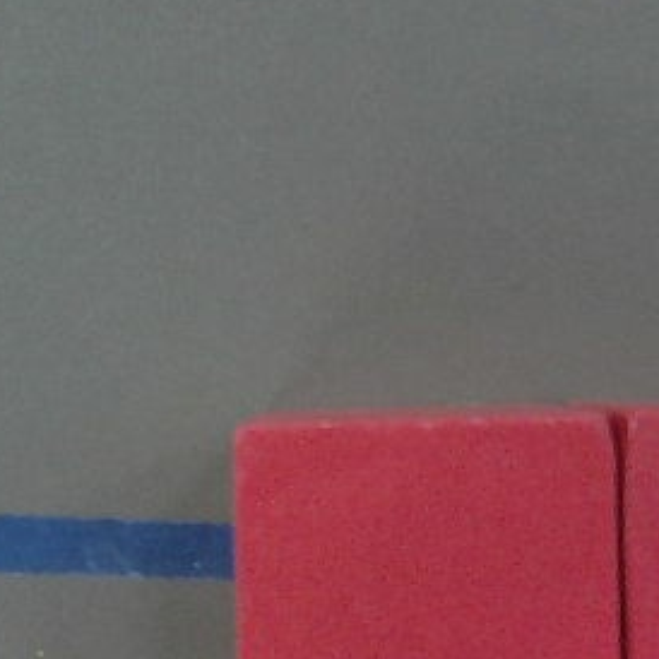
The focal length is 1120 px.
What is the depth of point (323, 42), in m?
0.19
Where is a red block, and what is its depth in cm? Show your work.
Location: (429, 554)
Opposite edges: (240, 617), (620, 607)
Apparent span = √((620 - 240)² + (617 - 607)²) = 380 px
True span ≈ 4.9 cm
Depth = focal length · true span / apparent span = 1120 · 4.9 / 380 = 14.4 cm
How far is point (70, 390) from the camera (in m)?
0.19
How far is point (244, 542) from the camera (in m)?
0.14
